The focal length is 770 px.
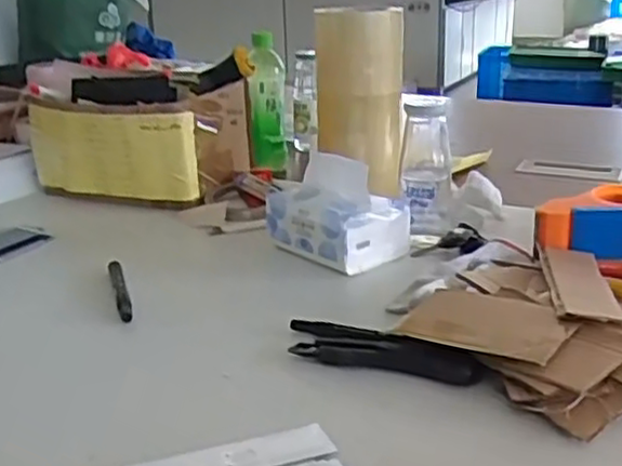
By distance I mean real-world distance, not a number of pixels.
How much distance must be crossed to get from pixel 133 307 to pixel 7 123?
582mm

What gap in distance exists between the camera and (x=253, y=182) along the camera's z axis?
104.4cm

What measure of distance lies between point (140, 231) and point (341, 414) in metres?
0.432

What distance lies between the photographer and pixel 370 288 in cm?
75.5

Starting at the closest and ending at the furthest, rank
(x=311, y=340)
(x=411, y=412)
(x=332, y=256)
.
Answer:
(x=411, y=412)
(x=311, y=340)
(x=332, y=256)

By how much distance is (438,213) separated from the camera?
2.964ft

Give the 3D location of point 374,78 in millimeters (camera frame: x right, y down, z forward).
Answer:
(86, -209, 1033)

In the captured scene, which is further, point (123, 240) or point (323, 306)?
point (123, 240)

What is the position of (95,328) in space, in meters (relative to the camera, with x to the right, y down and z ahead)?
(-0.198, 0.088, 0.718)

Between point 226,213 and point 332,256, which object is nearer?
point 332,256

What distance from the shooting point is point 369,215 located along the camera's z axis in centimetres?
80.2

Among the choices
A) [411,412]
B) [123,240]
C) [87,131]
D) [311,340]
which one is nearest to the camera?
[411,412]

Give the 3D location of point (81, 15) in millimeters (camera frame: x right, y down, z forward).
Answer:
(-459, -436, 1562)

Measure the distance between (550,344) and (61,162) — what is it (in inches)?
28.45

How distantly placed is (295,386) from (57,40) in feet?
3.917

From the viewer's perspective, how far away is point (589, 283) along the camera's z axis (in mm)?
691

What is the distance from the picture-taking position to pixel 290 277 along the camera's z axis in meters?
0.796

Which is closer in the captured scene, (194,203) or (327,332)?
(327,332)

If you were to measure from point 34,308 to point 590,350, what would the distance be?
1.644 feet

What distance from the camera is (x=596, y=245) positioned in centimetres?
80.0

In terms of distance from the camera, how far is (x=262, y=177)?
1072 mm

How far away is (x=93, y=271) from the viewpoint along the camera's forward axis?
0.817m

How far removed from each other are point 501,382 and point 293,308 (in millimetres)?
219
